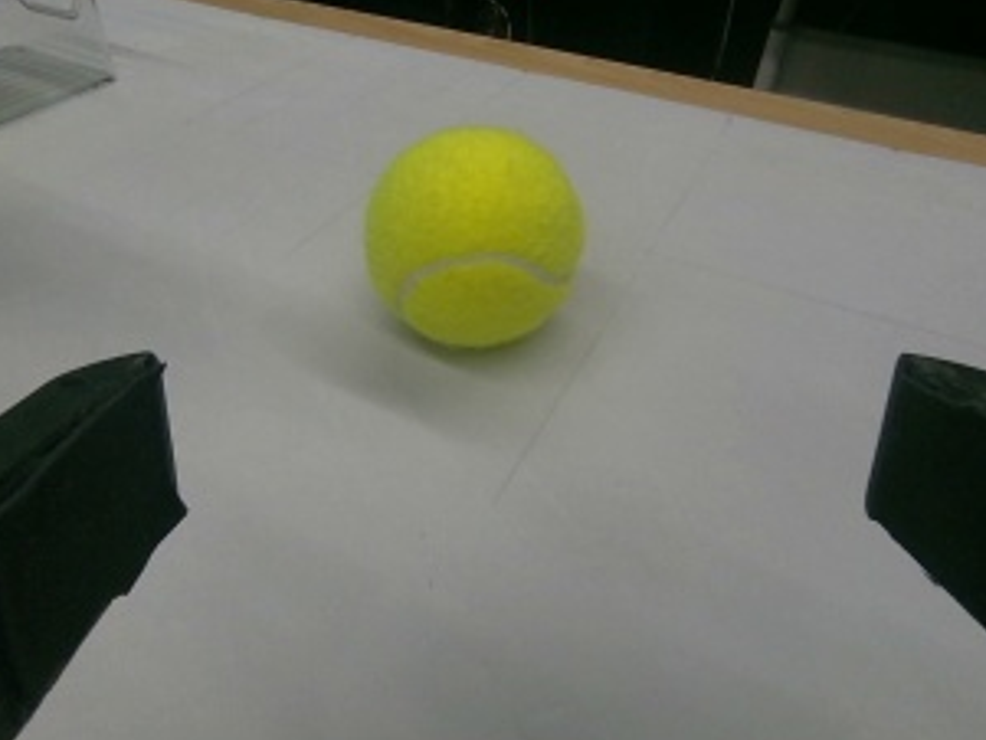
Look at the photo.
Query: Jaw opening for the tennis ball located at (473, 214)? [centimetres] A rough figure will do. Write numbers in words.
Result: six centimetres
